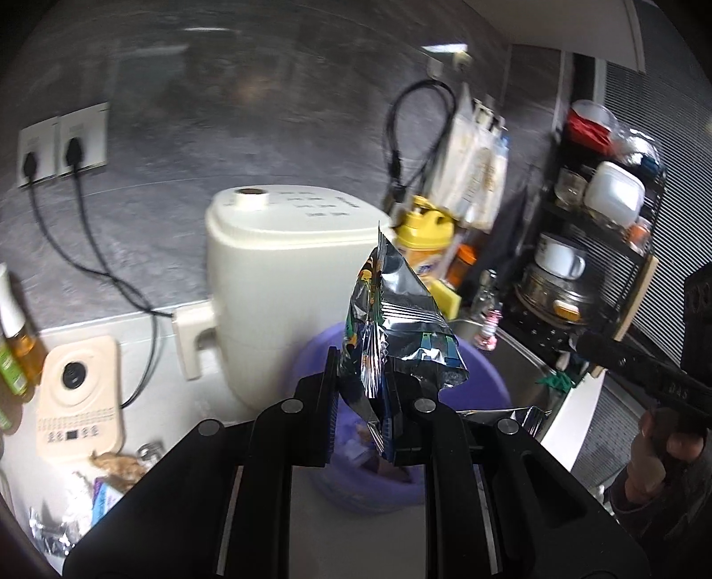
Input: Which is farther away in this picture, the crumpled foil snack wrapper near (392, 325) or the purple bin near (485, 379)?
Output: The purple bin is further.
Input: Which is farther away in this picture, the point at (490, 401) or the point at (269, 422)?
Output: The point at (490, 401) is further.
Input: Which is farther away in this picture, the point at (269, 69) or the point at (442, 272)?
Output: The point at (442, 272) is further.
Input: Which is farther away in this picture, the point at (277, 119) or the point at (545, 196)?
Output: The point at (545, 196) is further.
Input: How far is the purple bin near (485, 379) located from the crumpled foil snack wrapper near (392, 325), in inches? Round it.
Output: Around 8 inches, point to point.
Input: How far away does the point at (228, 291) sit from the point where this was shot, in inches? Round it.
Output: It's roughly 9 inches from the lens.
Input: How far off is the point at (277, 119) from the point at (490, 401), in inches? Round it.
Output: The distance is about 18 inches.
